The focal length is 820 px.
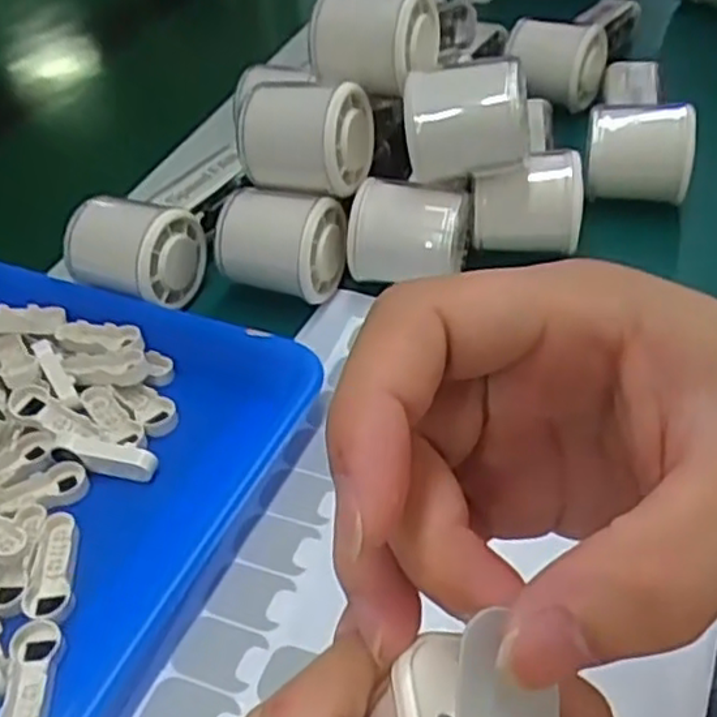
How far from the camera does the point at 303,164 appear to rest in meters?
0.442

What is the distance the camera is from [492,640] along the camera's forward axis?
13.7cm

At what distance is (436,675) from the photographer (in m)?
0.152

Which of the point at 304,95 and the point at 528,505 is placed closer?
the point at 528,505

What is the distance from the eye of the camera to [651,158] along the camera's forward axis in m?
0.498

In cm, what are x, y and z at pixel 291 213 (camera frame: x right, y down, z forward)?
(-3.6, -7.9, 44.7)

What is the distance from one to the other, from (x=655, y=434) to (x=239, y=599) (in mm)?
220

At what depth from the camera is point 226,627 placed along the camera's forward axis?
1.051ft

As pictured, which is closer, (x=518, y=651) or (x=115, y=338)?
(x=518, y=651)

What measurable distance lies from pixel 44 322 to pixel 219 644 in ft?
0.707

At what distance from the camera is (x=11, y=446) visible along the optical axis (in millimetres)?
390

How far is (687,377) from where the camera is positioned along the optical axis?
0.153 m

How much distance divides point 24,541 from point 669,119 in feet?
1.395

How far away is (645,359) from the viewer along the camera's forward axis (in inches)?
6.03

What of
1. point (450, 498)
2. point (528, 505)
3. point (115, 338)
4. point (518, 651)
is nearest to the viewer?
point (518, 651)

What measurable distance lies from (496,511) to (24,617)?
0.748 ft

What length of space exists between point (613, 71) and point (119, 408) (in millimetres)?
426

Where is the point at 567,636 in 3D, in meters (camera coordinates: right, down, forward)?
(0.035, 0.046, 0.135)

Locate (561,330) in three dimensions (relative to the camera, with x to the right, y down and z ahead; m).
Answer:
(0.037, -0.005, 0.151)

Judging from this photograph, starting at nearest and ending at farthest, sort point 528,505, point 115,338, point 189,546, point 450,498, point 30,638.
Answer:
point 450,498, point 528,505, point 30,638, point 189,546, point 115,338

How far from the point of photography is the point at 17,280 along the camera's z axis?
0.460m

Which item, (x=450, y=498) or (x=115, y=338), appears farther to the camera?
(x=115, y=338)

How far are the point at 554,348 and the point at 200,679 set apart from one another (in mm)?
218
